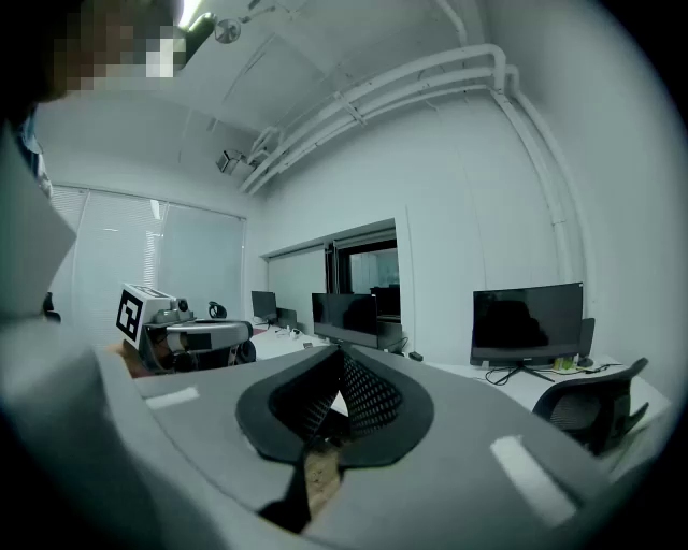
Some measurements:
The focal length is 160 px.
[request] Compute the depth of the spot at (271, 145) in camera coordinates. Tell me briefly.
[reply] 1.94 m from the camera.
[request] Between the spot at (423, 243) and the spot at (482, 287), which is at greater depth? Tell me briefly.
[reply] It would be the spot at (423, 243).
[request] In this photo, does the spot at (300, 120) lie less than 0.7 m from the point the shot was taken from?
[reply] no
[request] Work out how far the spot at (331, 252) is from the camera's viewpoint. Tell me briefly.
[reply] I'd estimate 1.77 m.
[request] Depth reading at the spot at (299, 292)? Tell me briefly.
[reply] Roughly 2.02 m.
